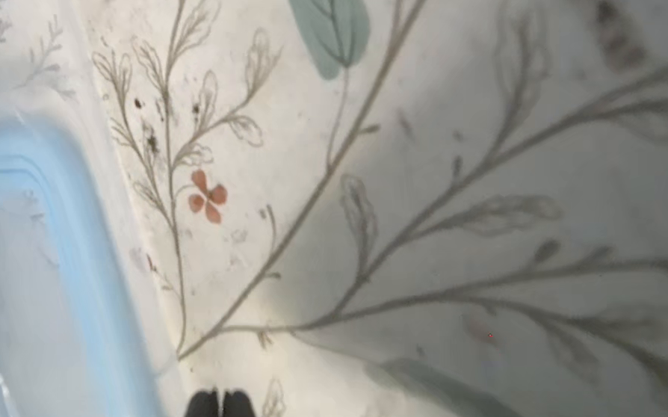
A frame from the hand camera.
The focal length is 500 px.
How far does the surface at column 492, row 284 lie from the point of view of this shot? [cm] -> Around 8.9 centimetres.
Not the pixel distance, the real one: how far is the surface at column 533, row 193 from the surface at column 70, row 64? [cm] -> Looks like 11.4 centimetres.
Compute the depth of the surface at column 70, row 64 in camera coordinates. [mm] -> The surface at column 70, row 64 sits about 124 millimetres away.
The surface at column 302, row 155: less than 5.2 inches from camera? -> Yes.
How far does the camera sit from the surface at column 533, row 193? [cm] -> Estimated at 8.2 centimetres.
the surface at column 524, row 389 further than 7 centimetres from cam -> Yes.
